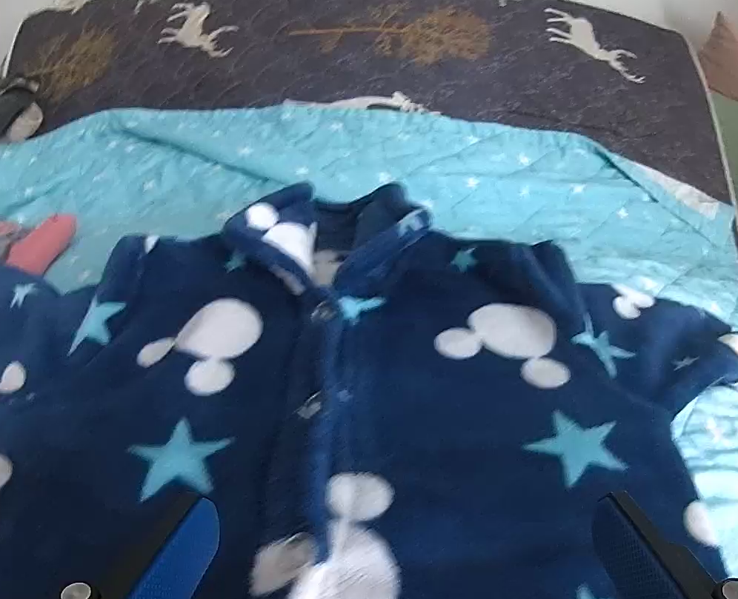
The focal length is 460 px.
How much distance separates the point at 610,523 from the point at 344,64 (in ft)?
3.16

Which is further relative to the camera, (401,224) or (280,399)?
(401,224)

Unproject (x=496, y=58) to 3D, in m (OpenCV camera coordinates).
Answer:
(0.258, -0.528, 0.861)

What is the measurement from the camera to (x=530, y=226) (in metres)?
0.68

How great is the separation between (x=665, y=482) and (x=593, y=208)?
2.037 feet

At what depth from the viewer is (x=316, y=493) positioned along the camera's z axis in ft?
0.58

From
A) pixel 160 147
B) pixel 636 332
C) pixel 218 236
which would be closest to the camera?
pixel 636 332

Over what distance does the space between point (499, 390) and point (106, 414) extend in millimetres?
223

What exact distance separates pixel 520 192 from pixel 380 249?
466 millimetres

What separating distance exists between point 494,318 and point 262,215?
18.8 cm

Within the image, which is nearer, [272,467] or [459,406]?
[272,467]

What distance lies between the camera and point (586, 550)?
0.16 meters

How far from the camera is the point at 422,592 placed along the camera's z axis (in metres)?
0.14

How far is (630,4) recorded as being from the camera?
0.92 m

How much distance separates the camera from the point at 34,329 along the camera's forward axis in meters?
0.27

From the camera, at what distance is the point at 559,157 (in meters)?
0.75

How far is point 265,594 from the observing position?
0.14 metres

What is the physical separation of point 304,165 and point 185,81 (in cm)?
47.6

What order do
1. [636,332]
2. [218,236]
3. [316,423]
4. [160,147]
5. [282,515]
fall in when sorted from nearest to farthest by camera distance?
1. [282,515]
2. [316,423]
3. [636,332]
4. [218,236]
5. [160,147]

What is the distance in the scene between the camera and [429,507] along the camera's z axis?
0.18 m

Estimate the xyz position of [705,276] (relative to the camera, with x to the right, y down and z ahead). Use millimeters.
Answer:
(504, -54, 558)

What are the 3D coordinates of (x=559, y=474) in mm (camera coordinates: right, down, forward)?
(91, 83, 194)

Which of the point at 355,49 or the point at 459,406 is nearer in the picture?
the point at 459,406
